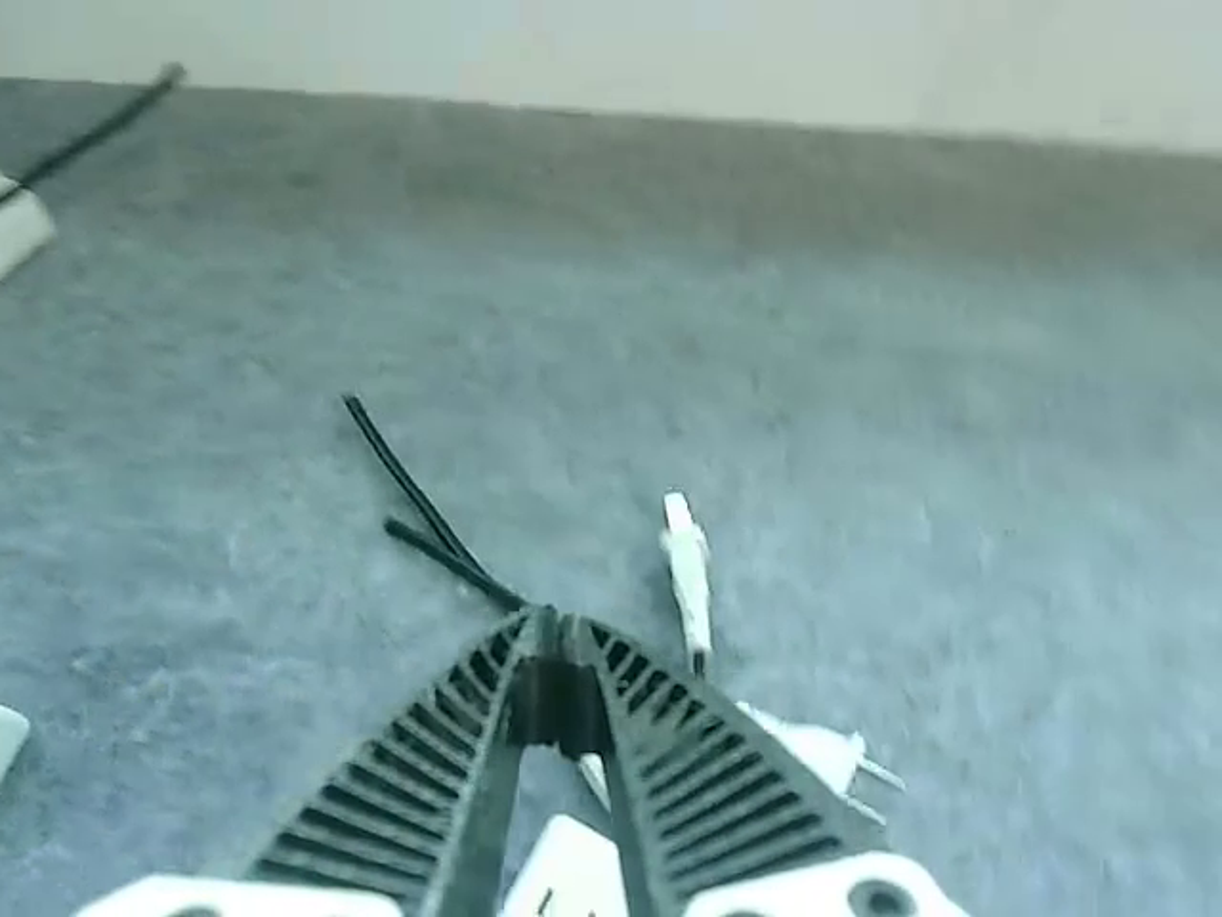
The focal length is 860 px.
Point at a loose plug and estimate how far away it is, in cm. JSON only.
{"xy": [682, 558], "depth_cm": 27.1}
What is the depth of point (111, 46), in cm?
40.6
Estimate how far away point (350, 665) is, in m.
0.253
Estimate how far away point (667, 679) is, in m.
0.106
